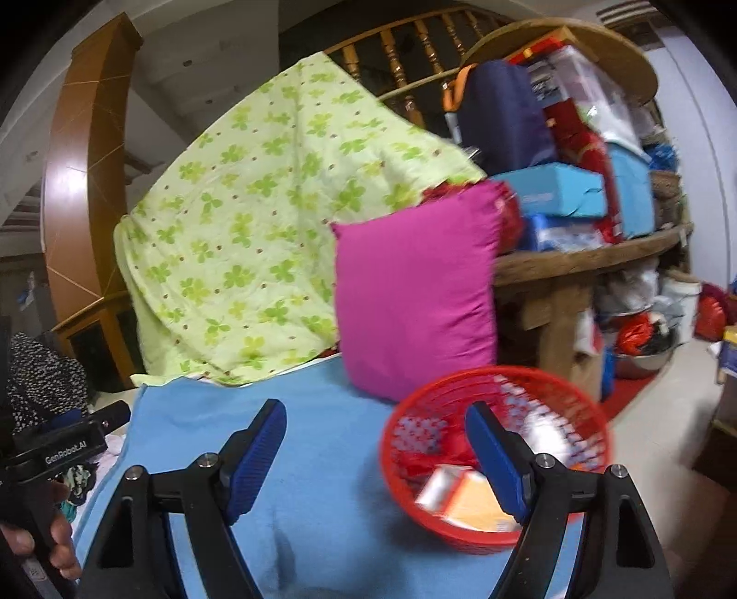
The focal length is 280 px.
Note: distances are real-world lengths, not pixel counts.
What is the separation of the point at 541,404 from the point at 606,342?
1.024 metres

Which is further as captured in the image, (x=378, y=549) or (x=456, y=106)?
(x=456, y=106)

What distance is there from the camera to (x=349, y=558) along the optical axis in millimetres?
250

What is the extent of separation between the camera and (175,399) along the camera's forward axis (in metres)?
0.661

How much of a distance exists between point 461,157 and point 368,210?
298 mm

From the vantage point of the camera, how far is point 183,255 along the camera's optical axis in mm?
954

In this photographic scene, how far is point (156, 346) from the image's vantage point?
0.966 metres

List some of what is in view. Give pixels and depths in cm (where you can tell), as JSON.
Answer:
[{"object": "blue blanket", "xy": [322, 460], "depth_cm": 43.2}, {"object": "wooden shelf", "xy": [594, 257], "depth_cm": 48.8}, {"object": "red mesh basket", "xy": [450, 441]}]

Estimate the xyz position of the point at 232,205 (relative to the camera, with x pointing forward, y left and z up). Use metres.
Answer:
(0.988, 0.576, 0.490)

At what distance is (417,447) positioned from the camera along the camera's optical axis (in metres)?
0.298

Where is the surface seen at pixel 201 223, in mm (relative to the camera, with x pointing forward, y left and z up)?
(967, 710, 420)

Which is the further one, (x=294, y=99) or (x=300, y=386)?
(x=294, y=99)

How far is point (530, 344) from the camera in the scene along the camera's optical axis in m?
0.679

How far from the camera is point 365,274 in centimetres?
50.8

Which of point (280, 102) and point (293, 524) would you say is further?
point (280, 102)

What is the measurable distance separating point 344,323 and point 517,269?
351 mm

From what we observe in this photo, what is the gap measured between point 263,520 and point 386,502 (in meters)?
0.182

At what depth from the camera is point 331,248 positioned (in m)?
0.889
